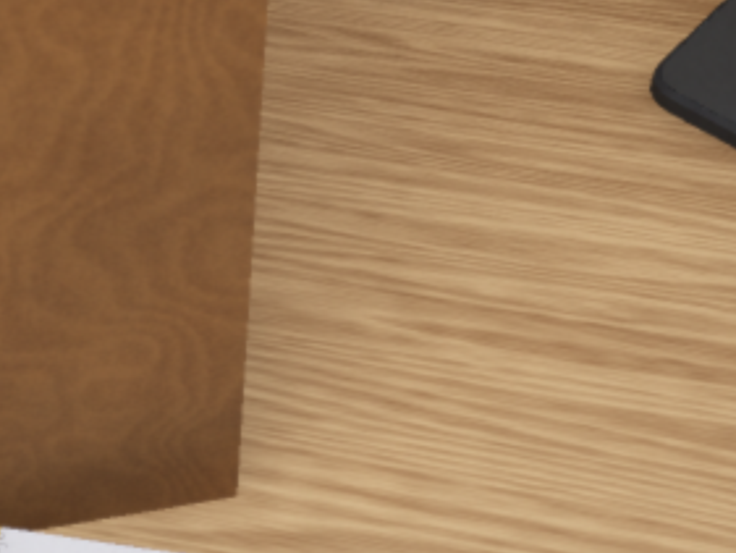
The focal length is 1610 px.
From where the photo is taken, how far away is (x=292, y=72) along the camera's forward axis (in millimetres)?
478

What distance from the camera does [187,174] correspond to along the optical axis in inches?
11.49

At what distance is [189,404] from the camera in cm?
34.8

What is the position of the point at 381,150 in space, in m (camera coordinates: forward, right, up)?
(0.460, 0.004, 0.036)

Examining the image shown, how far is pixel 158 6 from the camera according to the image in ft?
0.851

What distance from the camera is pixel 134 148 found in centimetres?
28.3

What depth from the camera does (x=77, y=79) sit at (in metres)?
0.267

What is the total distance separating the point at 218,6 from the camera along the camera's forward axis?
26.3 cm

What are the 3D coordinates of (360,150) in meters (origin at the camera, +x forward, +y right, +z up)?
(0.460, -0.002, 0.036)

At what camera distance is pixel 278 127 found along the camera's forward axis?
0.463 m

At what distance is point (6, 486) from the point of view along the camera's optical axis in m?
0.353
